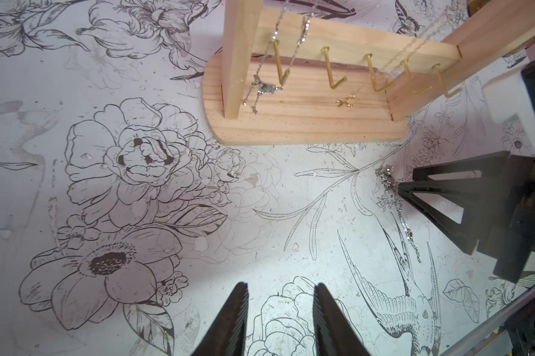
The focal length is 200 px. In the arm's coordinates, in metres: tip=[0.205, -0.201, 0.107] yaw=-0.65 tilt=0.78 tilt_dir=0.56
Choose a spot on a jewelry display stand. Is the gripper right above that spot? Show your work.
Jewelry display stand: at (301, 117)
Where the gripper would land: (246, 264)
Error right in the image ≈ 0.051 m
Error up in the image ≈ 0.142 m
Image right, in the arm's axes = (cos(yaw), sin(yaw)) = (cos(-0.65), sin(-0.65)) = (0.796, -0.605)
Image up, in the arm's axes = (-sin(yaw), cos(yaw)) = (0.605, 0.796)
Move = error right * image right + error up * image up = 0.051 * (0.796, -0.605) + 0.142 * (0.605, 0.796) = (0.127, 0.082) m
Target = tip + move = (0.205, -0.201) + (0.127, 0.082) = (0.332, -0.119) m
Distance to move = sqrt(0.127^2 + 0.082^2) = 0.151 m
Lined up (within 0.02 m)? 0.151 >= 0.02, so no
